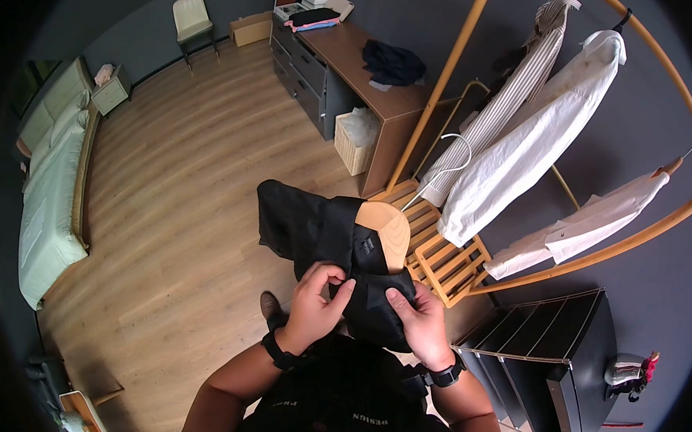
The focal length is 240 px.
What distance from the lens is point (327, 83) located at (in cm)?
115.9

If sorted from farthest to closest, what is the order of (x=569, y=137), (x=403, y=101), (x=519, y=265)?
1. (x=403, y=101)
2. (x=519, y=265)
3. (x=569, y=137)

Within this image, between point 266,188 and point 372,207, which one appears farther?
point 266,188

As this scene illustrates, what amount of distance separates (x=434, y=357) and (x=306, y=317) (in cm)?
19.6

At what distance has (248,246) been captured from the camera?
1314 mm

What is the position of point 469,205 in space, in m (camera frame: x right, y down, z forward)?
(0.324, -0.029, 0.574)

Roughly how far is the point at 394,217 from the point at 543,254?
21.32 inches

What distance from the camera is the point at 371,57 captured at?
37.50 inches

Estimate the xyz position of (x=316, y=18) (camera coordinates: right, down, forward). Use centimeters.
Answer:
(-19.9, -120.3, 109.2)

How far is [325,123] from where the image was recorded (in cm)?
142.6

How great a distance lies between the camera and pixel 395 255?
0.337 metres

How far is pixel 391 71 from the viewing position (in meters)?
0.919

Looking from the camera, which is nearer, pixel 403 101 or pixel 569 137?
pixel 569 137

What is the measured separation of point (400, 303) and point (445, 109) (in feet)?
3.266

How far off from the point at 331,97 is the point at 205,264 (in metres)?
1.227

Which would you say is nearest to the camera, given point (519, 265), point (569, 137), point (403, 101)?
point (569, 137)

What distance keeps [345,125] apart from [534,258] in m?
1.164

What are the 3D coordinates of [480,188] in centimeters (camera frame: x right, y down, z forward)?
(32.6, -6.6, 51.7)

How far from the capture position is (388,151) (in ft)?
3.707

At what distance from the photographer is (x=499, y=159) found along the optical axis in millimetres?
432

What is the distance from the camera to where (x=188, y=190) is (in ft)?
4.619

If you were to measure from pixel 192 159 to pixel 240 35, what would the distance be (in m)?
1.518
